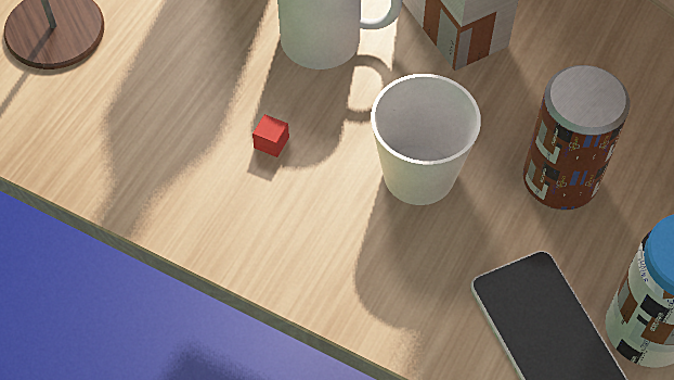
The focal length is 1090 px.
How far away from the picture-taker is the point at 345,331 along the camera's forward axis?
871 mm

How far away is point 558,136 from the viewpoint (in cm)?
84.3

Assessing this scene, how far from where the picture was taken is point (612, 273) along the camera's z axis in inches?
35.34

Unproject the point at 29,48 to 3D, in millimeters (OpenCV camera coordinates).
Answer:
(-282, -130, 1009)

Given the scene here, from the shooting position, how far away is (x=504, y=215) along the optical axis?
92.6 cm

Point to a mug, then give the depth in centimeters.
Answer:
(325, 16), 94.3 centimeters

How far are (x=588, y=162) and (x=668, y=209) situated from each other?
115 millimetres

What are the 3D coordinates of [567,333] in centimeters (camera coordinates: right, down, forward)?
(18.2, 11.4, 86.1)

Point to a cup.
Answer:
(424,134)

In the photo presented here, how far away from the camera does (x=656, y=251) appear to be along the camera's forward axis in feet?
2.479

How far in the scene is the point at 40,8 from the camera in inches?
40.67

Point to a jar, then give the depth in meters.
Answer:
[672, 289], 0.748 meters

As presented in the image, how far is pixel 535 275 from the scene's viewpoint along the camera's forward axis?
88.8cm

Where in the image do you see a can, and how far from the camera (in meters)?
(574, 136), 0.832 meters

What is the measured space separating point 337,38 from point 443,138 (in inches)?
5.22

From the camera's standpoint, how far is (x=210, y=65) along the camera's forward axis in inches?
39.69
